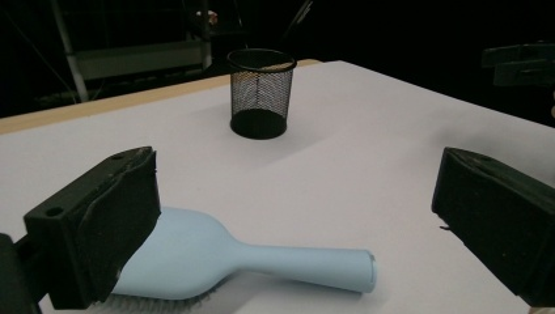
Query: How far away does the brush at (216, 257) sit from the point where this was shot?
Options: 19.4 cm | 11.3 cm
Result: 19.4 cm
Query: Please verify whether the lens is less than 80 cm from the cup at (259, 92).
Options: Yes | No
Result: Yes
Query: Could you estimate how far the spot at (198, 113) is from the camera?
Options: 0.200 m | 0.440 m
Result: 0.440 m
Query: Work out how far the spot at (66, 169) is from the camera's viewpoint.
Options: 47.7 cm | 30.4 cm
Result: 30.4 cm
